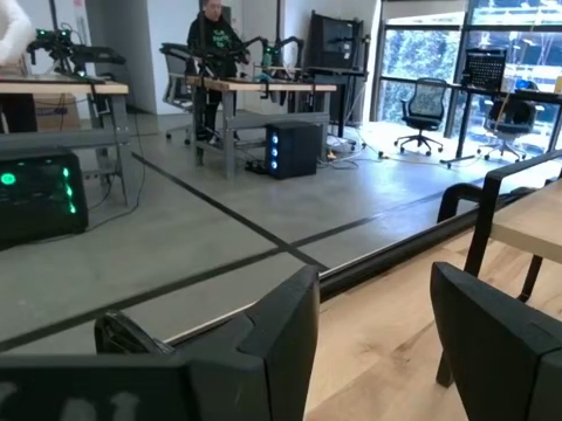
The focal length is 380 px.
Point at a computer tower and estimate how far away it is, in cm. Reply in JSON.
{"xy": [294, 138], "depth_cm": 336.2}
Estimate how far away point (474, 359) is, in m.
0.079
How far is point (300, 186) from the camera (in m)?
3.392
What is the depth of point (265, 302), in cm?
8.0
